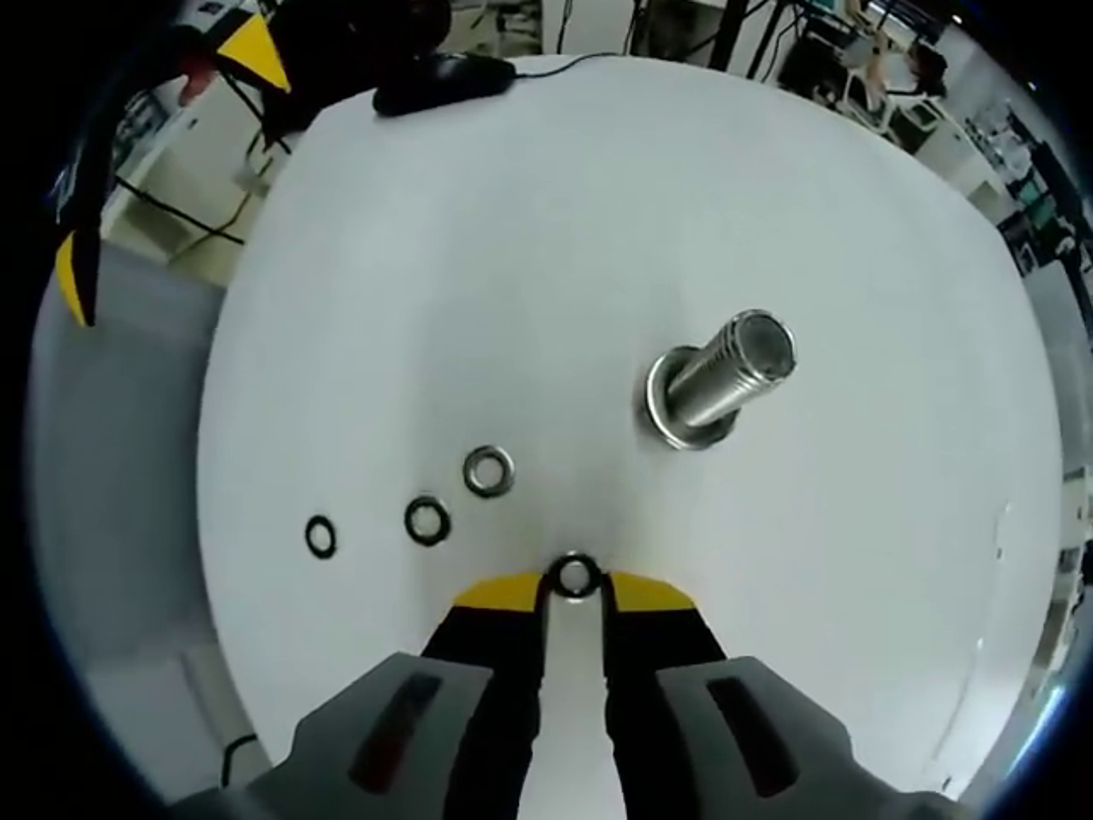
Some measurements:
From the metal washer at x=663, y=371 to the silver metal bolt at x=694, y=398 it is 2.4 cm.
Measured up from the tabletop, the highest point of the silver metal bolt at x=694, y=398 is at 6.6 cm.
